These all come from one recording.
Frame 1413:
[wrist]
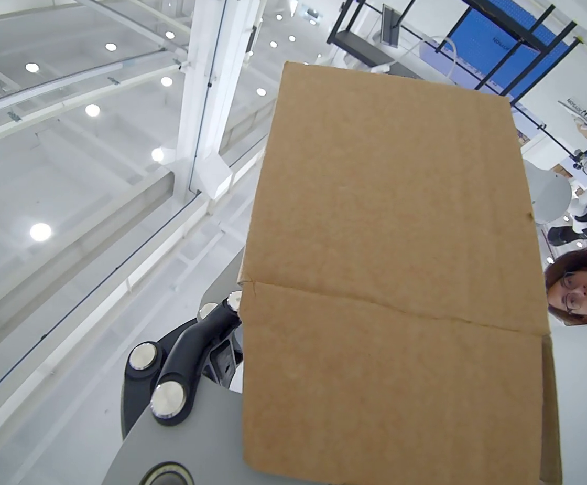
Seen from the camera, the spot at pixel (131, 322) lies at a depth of three hundred fifteen centimetres.
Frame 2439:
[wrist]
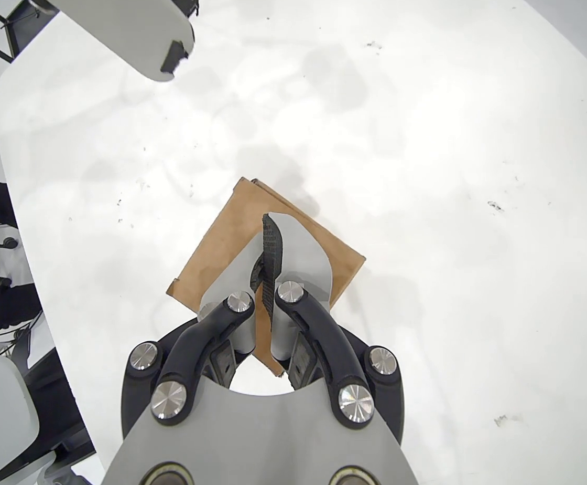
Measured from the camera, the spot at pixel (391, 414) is seven centimetres away.
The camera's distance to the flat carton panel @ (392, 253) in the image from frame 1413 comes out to six centimetres.
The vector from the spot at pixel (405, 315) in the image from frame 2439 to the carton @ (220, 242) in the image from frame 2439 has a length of sixteen centimetres.
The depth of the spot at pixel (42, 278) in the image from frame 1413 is two hundred sixty centimetres.
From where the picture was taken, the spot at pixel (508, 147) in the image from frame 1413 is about seven centimetres away.
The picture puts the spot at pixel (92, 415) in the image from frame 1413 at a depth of two hundred sixty-nine centimetres.
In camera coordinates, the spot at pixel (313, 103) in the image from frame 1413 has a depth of eight centimetres.
